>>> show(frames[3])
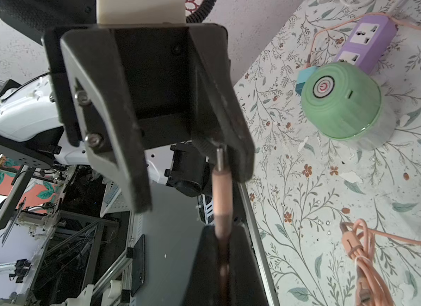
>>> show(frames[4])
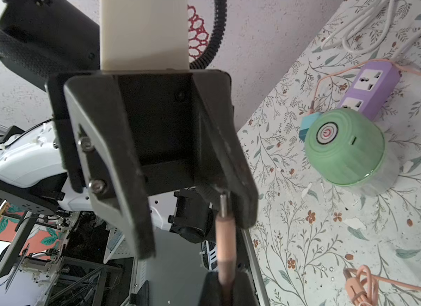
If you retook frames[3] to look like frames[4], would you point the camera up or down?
up
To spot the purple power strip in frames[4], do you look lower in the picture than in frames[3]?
yes
